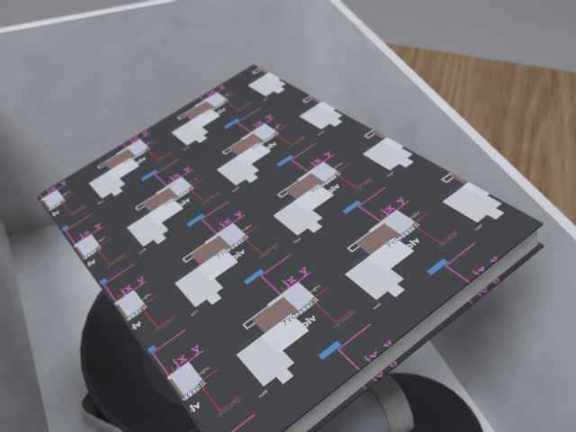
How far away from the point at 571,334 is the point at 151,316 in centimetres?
19.6

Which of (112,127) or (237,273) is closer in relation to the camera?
(237,273)

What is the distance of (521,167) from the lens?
24.15 inches

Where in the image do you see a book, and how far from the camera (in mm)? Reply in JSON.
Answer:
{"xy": [281, 251], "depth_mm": 309}

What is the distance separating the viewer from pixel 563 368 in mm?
344

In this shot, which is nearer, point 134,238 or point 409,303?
point 409,303

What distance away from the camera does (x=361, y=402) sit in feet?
1.13

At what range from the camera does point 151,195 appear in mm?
367

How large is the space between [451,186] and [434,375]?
0.19 metres

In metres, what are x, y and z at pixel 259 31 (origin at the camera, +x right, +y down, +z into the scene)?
(-0.021, -0.135, 0.512)

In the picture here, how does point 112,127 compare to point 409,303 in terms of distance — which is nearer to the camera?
point 409,303

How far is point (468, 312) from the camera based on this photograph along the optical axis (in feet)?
1.36

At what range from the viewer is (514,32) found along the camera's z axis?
83.33 inches

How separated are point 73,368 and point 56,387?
0.02 meters

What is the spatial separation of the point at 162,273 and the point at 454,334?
0.678ft

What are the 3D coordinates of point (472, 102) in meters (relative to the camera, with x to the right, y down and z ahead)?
(0.181, -0.112, 0.686)

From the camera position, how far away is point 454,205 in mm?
301

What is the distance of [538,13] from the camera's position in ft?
7.24
